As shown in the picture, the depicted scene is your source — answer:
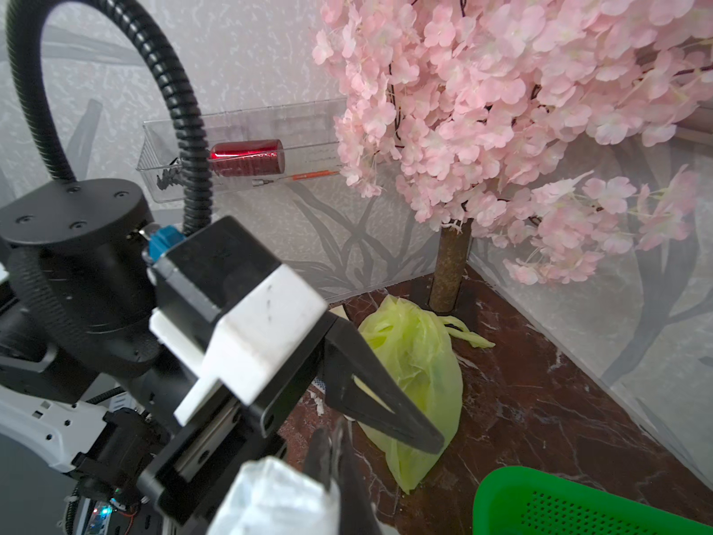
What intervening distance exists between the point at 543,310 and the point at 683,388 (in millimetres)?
223

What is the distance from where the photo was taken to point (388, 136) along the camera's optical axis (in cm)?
42.2

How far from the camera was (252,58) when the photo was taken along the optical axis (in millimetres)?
460

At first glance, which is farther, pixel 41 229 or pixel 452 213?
pixel 452 213

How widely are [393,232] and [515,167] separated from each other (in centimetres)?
37.8

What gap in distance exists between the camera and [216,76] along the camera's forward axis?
454 millimetres

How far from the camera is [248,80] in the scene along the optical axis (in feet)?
1.554

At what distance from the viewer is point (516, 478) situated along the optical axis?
14.67 inches

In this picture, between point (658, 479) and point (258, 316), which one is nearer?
point (258, 316)

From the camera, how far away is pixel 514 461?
471 mm

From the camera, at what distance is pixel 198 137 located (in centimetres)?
9.4

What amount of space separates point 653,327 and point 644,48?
1.294 feet

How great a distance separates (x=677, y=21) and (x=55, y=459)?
0.697 meters

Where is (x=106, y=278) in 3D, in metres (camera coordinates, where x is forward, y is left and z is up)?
(0.126, 0.114, -0.005)

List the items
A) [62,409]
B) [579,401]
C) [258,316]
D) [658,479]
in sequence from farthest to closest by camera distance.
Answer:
[579,401]
[658,479]
[62,409]
[258,316]

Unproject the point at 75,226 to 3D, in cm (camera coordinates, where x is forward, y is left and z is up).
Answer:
(11.8, 12.1, 1.7)

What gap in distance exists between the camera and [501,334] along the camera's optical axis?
0.648 m

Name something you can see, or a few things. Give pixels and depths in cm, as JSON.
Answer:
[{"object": "yellow-green bag", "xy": [418, 379], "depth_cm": 43.4}]
